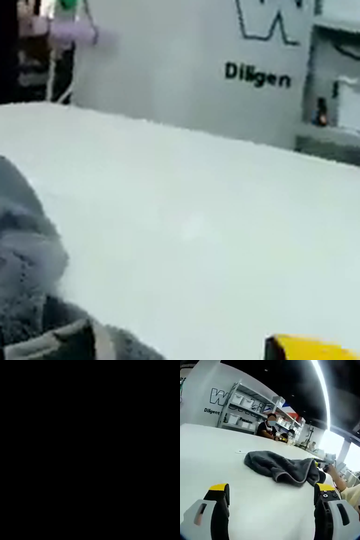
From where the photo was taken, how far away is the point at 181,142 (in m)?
0.86

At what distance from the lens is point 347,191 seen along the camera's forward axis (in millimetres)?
666

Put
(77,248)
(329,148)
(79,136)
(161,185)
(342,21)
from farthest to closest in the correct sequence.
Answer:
(329,148), (342,21), (79,136), (161,185), (77,248)

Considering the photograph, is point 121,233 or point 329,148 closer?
point 121,233

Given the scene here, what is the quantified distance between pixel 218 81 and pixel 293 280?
2.46 m

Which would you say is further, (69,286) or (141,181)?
(141,181)

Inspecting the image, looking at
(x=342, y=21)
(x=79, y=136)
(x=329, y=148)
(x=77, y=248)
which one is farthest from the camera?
(x=329, y=148)

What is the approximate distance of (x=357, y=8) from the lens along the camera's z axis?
5.591 feet

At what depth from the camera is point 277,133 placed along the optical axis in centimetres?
258.9

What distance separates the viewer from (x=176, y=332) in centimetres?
24.3

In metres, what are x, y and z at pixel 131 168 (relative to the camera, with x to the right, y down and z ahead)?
(-0.073, -0.017, 0.595)

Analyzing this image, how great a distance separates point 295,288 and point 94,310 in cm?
17.0

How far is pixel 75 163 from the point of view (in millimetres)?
585

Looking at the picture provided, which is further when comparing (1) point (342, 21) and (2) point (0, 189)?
(1) point (342, 21)

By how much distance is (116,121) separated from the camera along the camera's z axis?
99.4 centimetres

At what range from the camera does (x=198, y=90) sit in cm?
271.7

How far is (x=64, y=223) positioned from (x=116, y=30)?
2.62 meters

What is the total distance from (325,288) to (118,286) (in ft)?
0.59

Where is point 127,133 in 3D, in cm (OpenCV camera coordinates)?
(-11.4, -10.3, 86.6)

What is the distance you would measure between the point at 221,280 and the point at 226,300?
30 millimetres

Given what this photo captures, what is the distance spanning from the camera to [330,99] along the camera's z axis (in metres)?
2.41

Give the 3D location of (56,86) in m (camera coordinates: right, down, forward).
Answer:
(-0.911, -0.699, 2.799)

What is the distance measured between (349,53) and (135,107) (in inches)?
61.18
